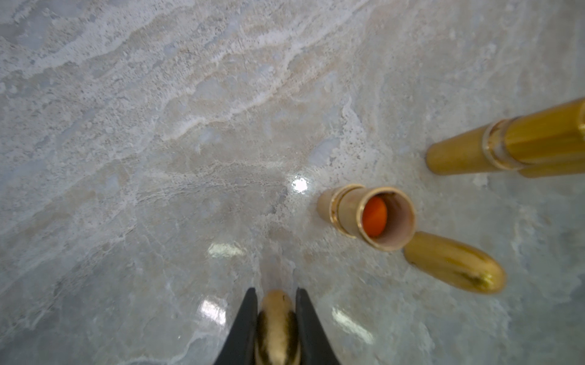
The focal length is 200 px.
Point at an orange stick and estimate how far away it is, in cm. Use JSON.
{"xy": [375, 218], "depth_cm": 5.9}
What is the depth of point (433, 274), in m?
0.098
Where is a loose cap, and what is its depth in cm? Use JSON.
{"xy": [452, 262], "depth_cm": 8.7}
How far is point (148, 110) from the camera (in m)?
0.118
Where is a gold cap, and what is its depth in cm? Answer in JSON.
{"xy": [276, 312], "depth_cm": 7.4}
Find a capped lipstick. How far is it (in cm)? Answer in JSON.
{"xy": [506, 146], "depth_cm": 7.6}
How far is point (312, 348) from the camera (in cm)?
6.2
